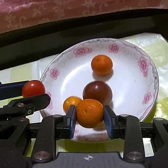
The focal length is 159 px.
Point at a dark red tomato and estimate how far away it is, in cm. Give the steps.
Pixel: (97, 92)
Edges: (84, 87), (112, 96)
Span in the image = √((112 - 84)² + (96 - 87)²) = 29 px
True span ≈ 4.0 cm
Distance from the camera = focal length × true span / span in the image = 159 × 4.0 / 29 = 21.9 cm
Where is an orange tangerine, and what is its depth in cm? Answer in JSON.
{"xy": [89, 113], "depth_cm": 13.2}
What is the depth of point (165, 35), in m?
0.315
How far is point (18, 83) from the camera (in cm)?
18.1
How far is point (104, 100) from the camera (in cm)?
20.6
